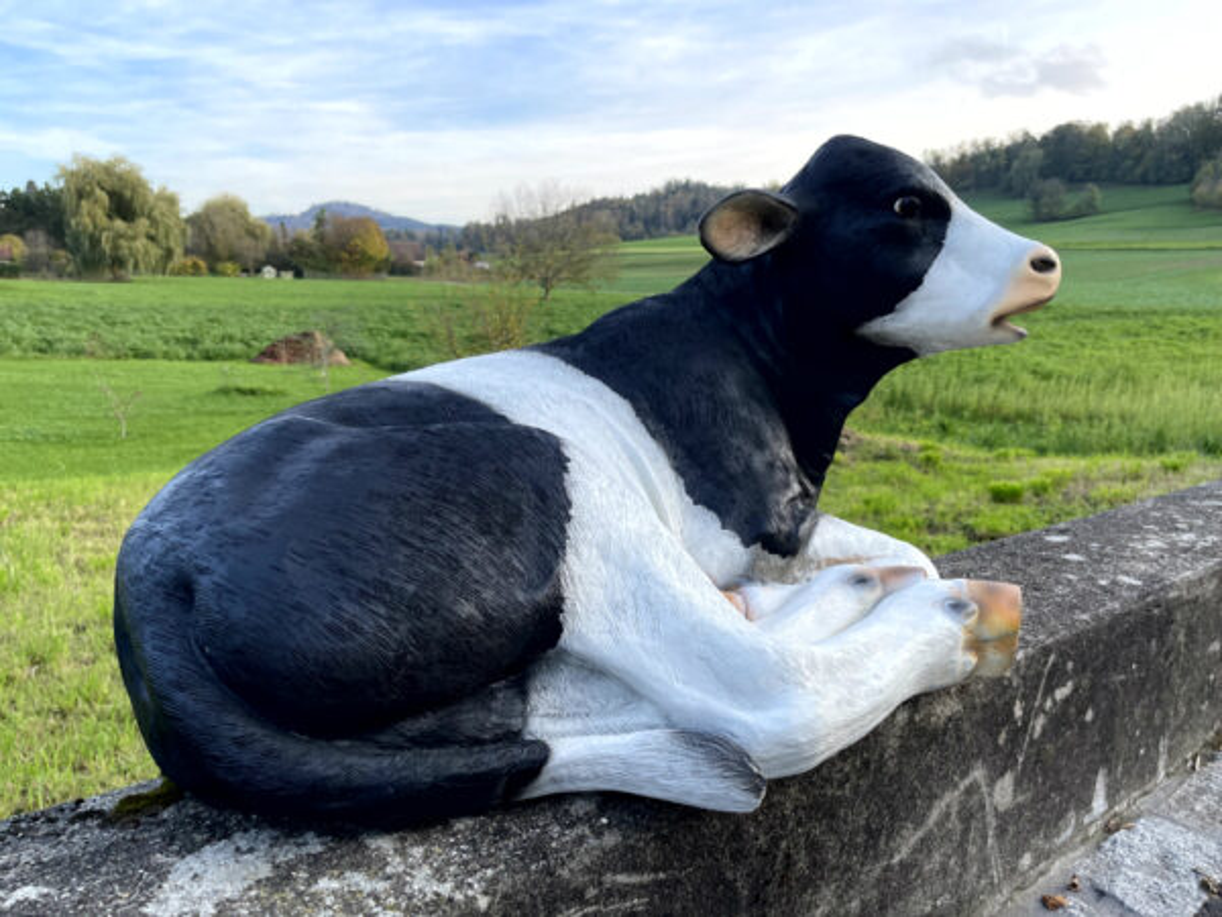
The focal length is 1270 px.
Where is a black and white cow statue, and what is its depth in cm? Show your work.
Location: (587, 536)
Endpoints: (147, 740), (1051, 292)
Apparent size = √((1051 - 147)² + (740 - 292)²) = 1009 px
Real size ≈ 80.0 cm
Depth = focal length × real size / apparent size = 1270 × 80.0 / 1009 = 100.7 cm
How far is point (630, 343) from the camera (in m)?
1.194
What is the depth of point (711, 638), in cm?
99.5
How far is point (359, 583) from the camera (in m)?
0.921
